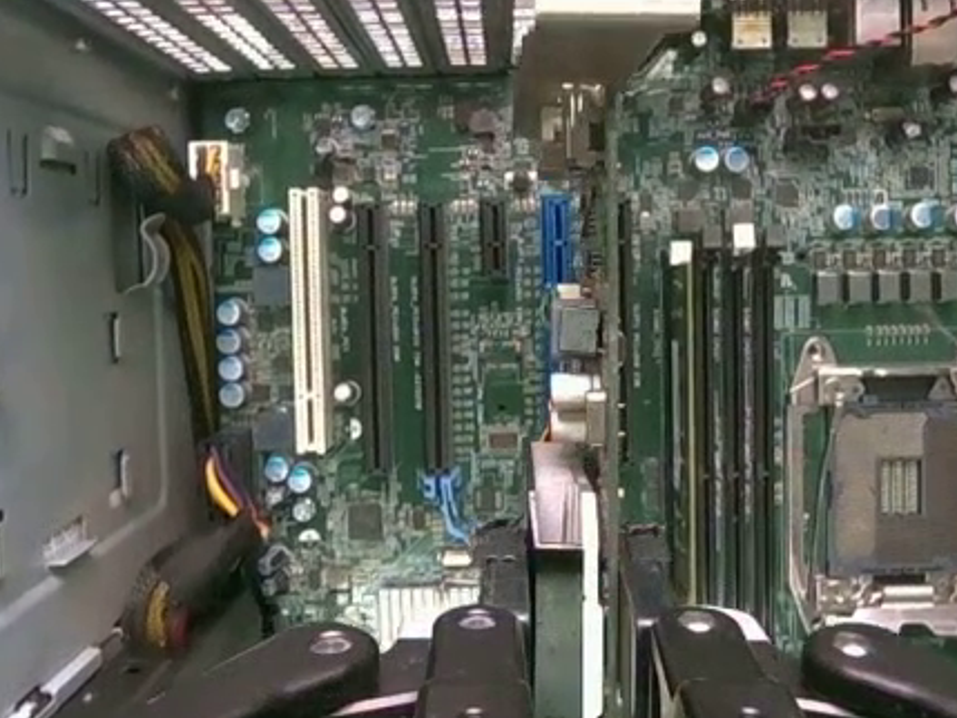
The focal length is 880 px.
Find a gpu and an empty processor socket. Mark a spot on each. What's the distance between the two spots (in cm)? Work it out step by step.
Gpu: pixel (565, 513), depth ≈ 14.1 cm
Empty processor socket: pixel (904, 491), depth ≈ 30.3 cm
Gap in the image plane ≈ 13.0 cm
Depth gap = 30.3 - 14.1 = 16.2 cm
Straight-line distance = √(gap in the image plane² + depth gap²) = √(13.0² + 16.2²) = 20.8 cm
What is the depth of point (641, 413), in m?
0.301
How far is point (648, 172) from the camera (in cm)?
29.9
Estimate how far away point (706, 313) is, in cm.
29.7
